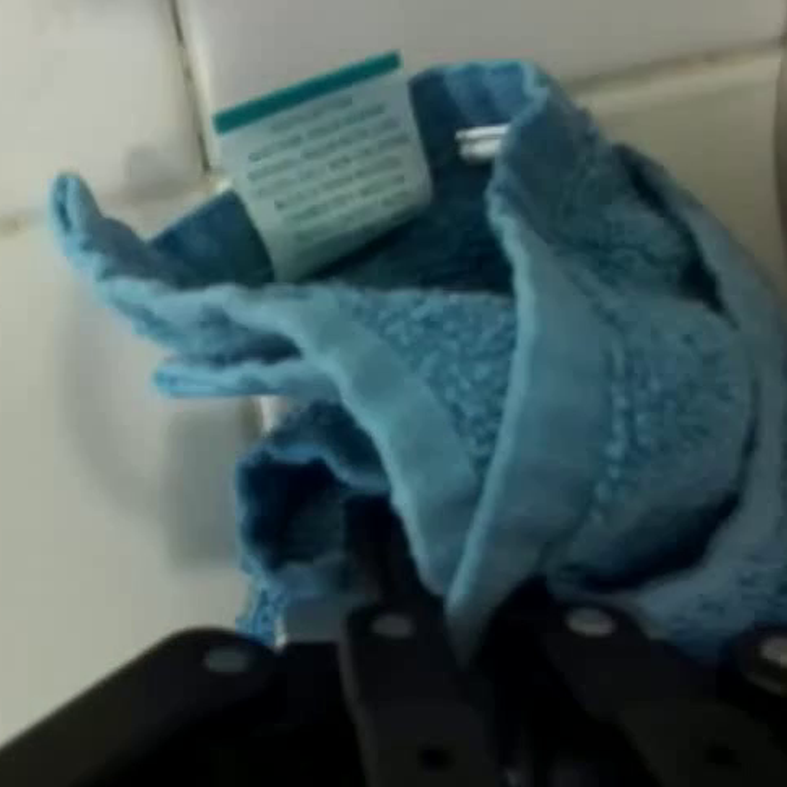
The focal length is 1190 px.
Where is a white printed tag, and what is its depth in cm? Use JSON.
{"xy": [320, 151], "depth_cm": 18.0}
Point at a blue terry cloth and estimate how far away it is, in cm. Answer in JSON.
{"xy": [544, 365], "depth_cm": 13.7}
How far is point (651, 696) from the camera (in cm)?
10.9
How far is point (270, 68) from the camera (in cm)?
19.7
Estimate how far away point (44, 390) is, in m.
0.20
